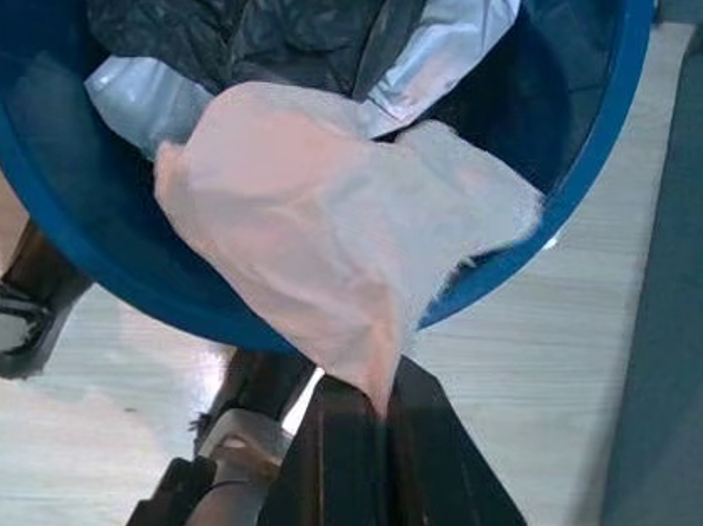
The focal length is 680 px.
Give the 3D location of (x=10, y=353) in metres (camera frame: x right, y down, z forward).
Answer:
(-0.282, 0.075, 0.537)

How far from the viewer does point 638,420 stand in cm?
60.7

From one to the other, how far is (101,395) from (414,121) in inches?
14.79

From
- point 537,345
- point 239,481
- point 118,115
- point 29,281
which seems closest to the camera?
point 239,481

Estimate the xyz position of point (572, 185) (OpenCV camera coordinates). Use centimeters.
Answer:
(9.8, -3.4, 31.4)

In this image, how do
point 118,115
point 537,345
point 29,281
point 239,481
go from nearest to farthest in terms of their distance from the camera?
point 239,481 → point 118,115 → point 29,281 → point 537,345

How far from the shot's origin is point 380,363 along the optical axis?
0.300 ft

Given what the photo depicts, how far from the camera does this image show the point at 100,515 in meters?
0.61

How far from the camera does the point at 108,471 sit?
59.9cm

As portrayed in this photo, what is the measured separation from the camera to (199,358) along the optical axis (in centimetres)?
58.9

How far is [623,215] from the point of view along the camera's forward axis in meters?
0.61

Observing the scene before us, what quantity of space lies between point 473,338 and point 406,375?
0.54 m

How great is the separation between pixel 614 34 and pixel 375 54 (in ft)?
0.40

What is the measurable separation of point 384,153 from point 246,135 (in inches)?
0.98

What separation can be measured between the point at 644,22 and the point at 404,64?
0.425 feet

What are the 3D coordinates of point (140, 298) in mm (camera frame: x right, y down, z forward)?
(-96, 16, 302)

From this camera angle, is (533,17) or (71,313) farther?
(71,313)

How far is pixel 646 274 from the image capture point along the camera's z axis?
61.2 cm

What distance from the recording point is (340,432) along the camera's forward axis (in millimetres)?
78

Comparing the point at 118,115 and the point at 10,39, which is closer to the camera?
the point at 10,39

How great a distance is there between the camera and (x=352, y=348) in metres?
0.10

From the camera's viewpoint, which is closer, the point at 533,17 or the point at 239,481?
the point at 239,481

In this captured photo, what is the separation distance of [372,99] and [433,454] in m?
0.33
